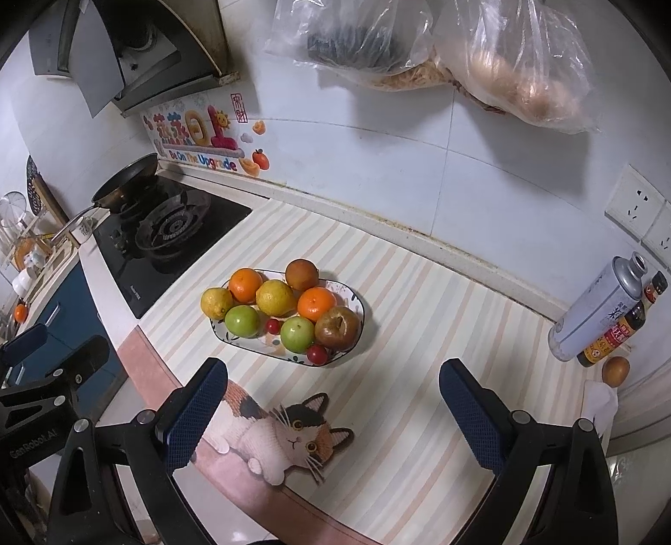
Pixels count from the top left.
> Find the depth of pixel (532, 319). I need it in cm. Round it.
~40 centimeters.
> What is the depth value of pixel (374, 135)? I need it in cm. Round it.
~40 centimeters.
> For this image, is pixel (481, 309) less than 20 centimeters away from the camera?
Nope.
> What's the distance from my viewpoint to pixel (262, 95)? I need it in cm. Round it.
~45 centimeters.
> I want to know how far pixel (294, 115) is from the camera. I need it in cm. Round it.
~46 centimeters.
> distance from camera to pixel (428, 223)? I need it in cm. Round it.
~47 centimeters.
